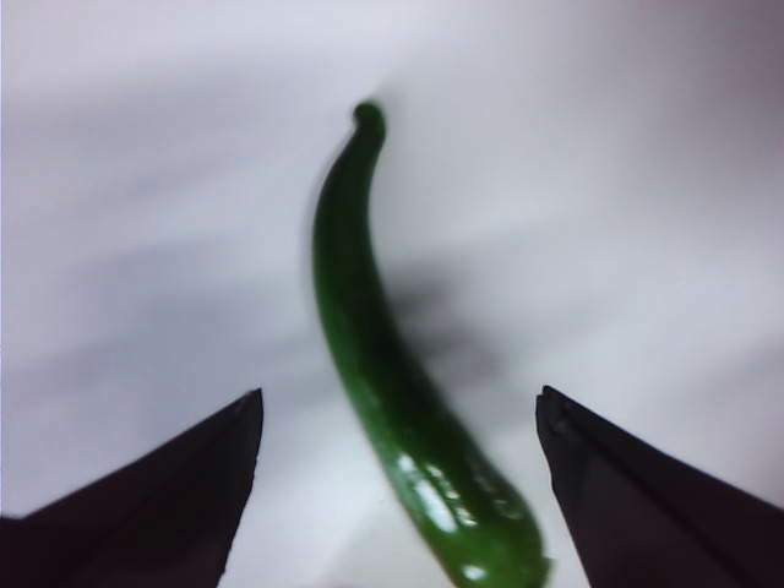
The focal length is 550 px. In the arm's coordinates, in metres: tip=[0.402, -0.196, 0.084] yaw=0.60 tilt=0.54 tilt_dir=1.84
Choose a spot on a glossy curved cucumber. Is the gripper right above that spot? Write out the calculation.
Glossy curved cucumber: pixel (392, 380)
Where the gripper would land: (382, 402)
Gap right in the image ~ 0.003 m
Gap up in the image ~ 0.006 m
Image right, in the arm's axes = (cos(yaw), sin(yaw)) = (cos(0.60), sin(0.60)) = (0.825, 0.565)
Image up, in the arm's axes = (-sin(yaw), cos(yaw)) = (-0.565, 0.825)
Move = gap right * image right + gap up * image up = 0.003 * (0.825, 0.565) + 0.006 * (-0.565, 0.825) = (-0.001, 0.007) m
New position = tip + move = (0.402, -0.196) + (-0.001, 0.007) = (0.401, -0.189) m
Distance to move = sqrt((-0.001)**2 + 0.007**2) = 0.007 m
Lined up (within 0.02 m)? 0.007 < 0.02, so yes
